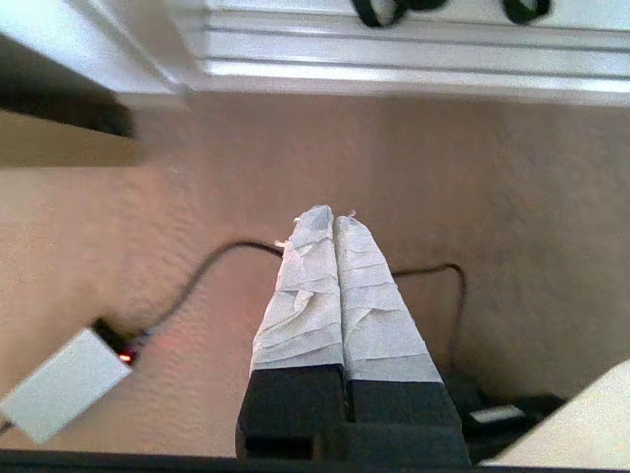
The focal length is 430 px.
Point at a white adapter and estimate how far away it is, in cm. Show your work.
Location: (64, 385)
Endpoints: (56, 353), (96, 401)
Size in pixels = sqrt((96 - 56)**2 + (401 - 353)**2) = 62 px
Actual size ~ 10.5 cm
Distance = focal length * actual size / size in pixels = 430 * 10.5 / 62 = 72.8 cm
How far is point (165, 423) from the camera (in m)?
0.80
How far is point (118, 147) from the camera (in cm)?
59.0
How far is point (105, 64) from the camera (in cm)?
47.9
